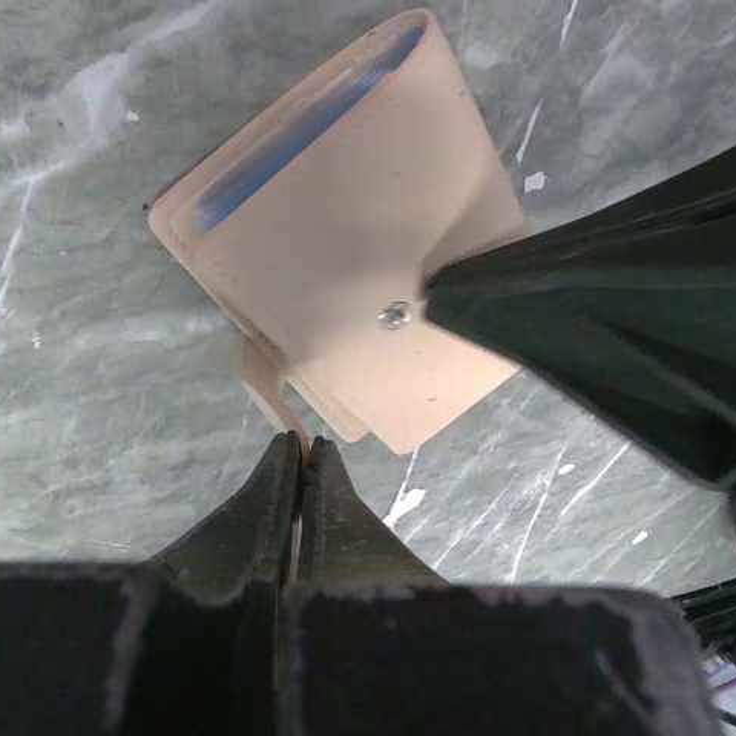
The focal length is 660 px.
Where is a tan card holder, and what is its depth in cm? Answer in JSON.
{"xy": [354, 190], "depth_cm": 14.5}
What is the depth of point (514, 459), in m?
0.269
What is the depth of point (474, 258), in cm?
15.9
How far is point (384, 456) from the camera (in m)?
0.235
